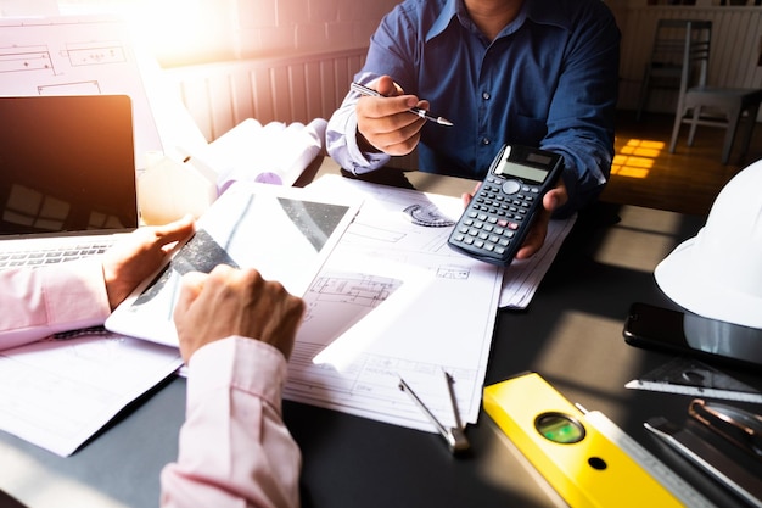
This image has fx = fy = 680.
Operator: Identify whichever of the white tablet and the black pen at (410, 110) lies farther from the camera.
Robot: black pen
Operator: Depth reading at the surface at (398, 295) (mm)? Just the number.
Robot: 578
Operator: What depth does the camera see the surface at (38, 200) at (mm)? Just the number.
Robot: 639
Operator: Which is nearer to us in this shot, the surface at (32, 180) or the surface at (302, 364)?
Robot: surface at (302, 364)
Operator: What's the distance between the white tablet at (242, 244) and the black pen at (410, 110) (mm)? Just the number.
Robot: 259
